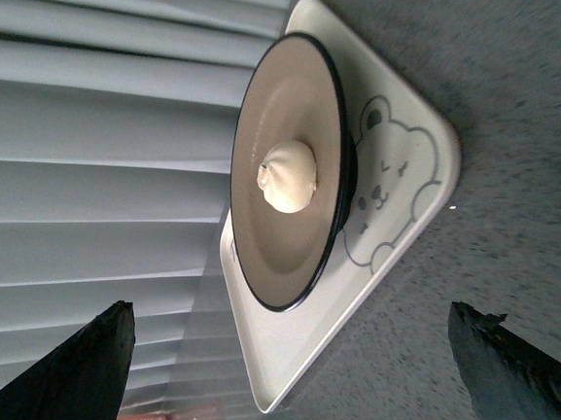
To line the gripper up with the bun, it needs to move 2.2 centimetres right.
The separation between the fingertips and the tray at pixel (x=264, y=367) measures 38.1 centimetres.
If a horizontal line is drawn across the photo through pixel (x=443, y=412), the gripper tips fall above it.
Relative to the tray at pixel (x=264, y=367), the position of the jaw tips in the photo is higher.
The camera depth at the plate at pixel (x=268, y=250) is 37.3 centimetres.
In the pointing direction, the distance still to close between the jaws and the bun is 20.7 centimetres.
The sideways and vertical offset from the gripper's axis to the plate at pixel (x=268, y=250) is 0.9 centimetres right and 13.7 centimetres down.
